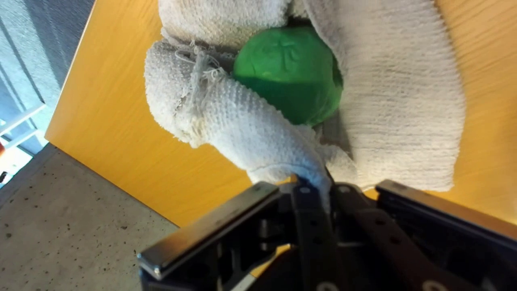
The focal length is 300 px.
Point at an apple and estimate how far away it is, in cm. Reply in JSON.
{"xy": [288, 74], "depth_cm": 18.8}
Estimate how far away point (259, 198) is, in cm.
11.7
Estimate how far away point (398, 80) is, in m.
0.23
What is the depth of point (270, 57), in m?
0.19
